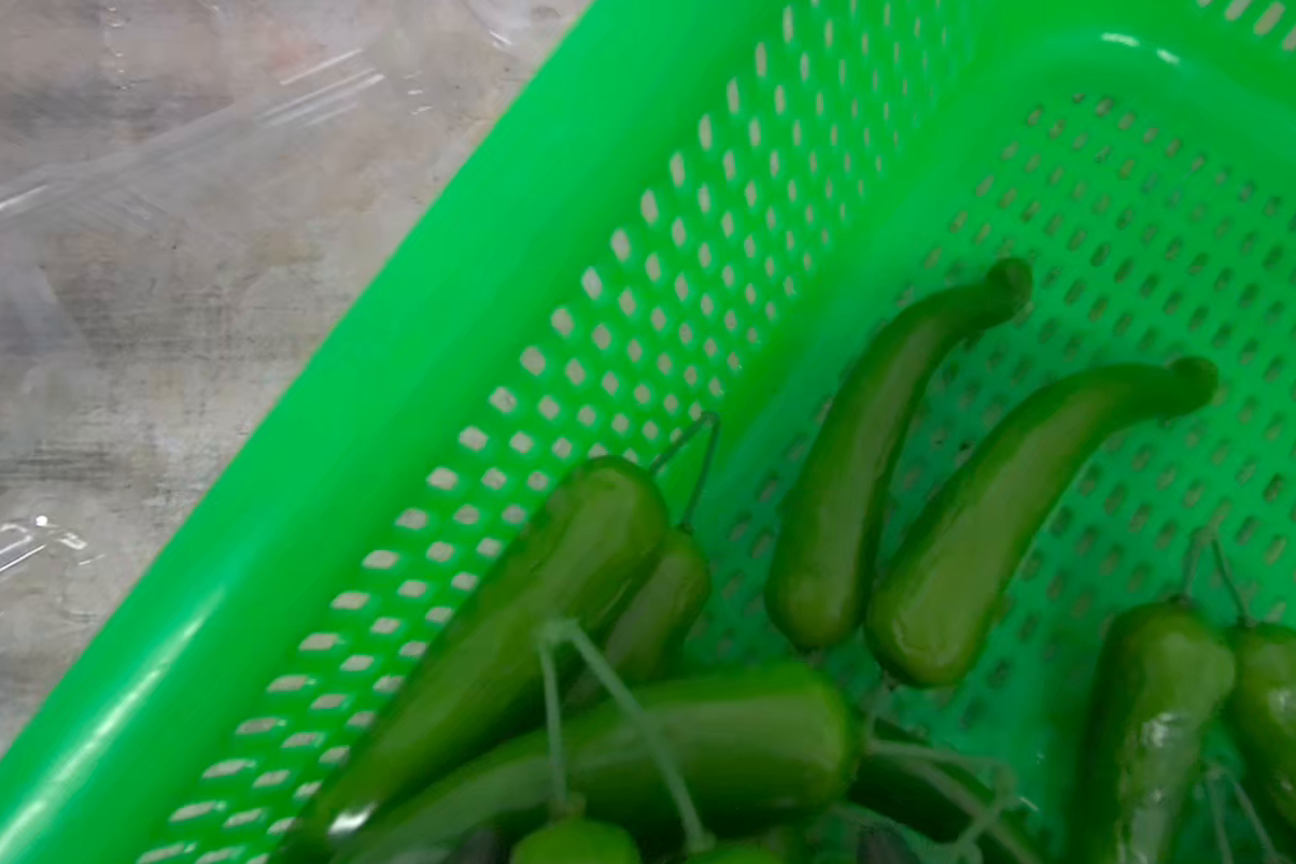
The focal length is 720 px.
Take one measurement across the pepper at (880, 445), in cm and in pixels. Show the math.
Actual span: about 8.8 cm
Edge pixels: (783, 631), (964, 287)
Apparent span = sqrt((964 - 783)^2 + (631 - 287)^2) = 389 px
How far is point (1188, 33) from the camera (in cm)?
18.0
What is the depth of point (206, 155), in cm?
22.6
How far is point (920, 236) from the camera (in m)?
0.187
